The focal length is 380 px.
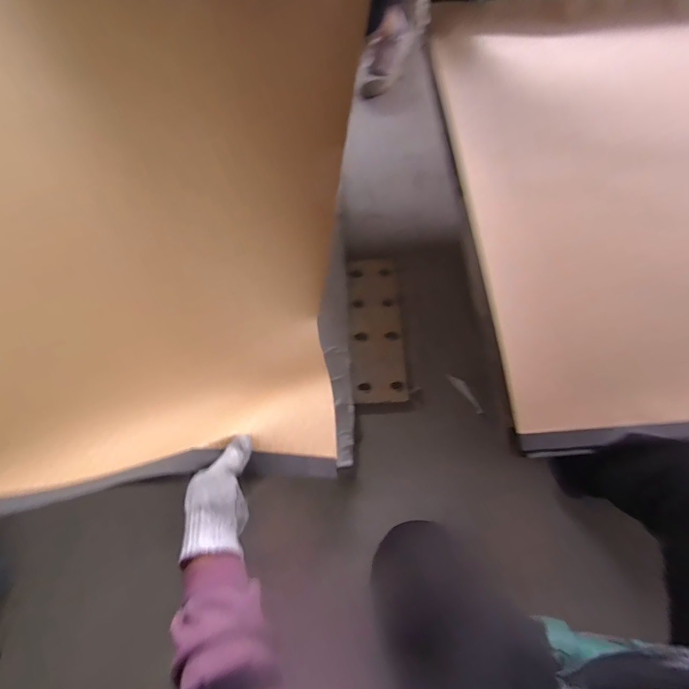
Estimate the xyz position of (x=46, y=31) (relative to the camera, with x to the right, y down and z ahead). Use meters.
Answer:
(-0.430, -0.450, 0.523)

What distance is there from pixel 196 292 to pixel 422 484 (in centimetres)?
61.5

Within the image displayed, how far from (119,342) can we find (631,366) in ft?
2.871

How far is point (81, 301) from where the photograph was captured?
1.875 ft

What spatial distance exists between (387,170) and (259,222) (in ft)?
1.804

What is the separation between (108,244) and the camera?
606mm

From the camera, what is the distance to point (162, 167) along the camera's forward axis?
0.643m

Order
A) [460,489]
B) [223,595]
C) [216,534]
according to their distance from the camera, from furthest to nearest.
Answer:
[460,489], [216,534], [223,595]

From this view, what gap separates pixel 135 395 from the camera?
0.619m

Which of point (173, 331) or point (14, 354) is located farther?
point (173, 331)

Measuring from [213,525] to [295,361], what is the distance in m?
0.406

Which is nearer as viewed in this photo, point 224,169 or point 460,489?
point 224,169

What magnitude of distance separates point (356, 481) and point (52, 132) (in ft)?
2.662

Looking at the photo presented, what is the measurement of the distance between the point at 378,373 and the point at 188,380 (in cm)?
42.4

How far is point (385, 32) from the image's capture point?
1.086m

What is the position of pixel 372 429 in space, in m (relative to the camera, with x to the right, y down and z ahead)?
(0.061, 0.191, 0.865)

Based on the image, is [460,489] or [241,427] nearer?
[241,427]

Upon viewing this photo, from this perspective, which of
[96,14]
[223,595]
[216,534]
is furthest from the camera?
[96,14]

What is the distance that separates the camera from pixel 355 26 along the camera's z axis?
1.977 feet

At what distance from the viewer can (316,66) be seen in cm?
61.9

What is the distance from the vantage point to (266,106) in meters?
0.650

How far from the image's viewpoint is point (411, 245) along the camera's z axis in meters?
0.969

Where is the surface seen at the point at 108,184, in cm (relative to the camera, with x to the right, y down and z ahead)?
(-38.6, -26.1, 60.3)
